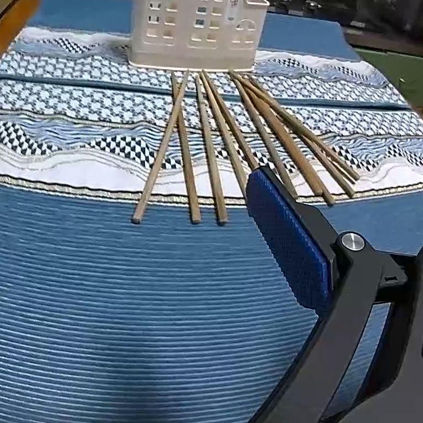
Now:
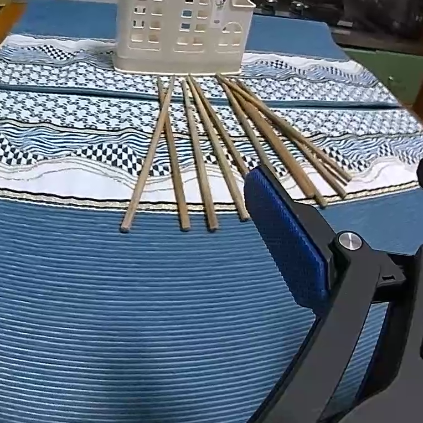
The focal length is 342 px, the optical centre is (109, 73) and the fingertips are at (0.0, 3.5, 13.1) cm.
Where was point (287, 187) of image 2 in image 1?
[296, 184]
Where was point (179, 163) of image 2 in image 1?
[191, 157]
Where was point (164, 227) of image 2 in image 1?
[175, 219]
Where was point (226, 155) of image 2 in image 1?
[237, 151]
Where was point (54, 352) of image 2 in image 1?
[63, 339]
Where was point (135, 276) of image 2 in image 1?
[144, 266]
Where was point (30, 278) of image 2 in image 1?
[42, 266]
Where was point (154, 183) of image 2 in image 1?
[165, 176]
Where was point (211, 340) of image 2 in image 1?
[215, 332]
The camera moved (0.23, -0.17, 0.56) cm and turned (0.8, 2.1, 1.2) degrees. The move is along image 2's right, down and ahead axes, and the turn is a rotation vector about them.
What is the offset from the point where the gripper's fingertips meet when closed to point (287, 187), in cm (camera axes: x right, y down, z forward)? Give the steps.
Match in image 1: (296, 184)
Lens distortion: too large to triangulate
Depth by eye ~ 29.2 cm
Right of the camera ~ 17.6 cm
Down from the camera ~ 11.3 cm
From the fingertips = (right, down, depth) - fingertips = (17.6, 11.3, 29.2) - (0.0, 3.5, 13.1) = (17.6, 7.8, 16.1) cm
Between the fingers? no
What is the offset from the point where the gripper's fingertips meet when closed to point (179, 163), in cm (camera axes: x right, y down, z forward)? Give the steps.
Match in image 1: (191, 157)
Lens distortion: small
Corrected for the turn = (191, 157) rotated by (-0.8, -2.1, -1.2) degrees = (180, 160)
Disparity in y = 160 - 163 = -3 px, too small to triangulate
Depth by eye ~ 32.1 cm
Right of the camera ~ 6.8 cm
Down from the camera ~ 8.8 cm
From the fingertips = (right, down, depth) - fingertips = (6.8, 8.8, 32.1) - (0.0, 3.5, 13.1) = (6.8, 5.3, 19.0) cm
Between the fingers? no
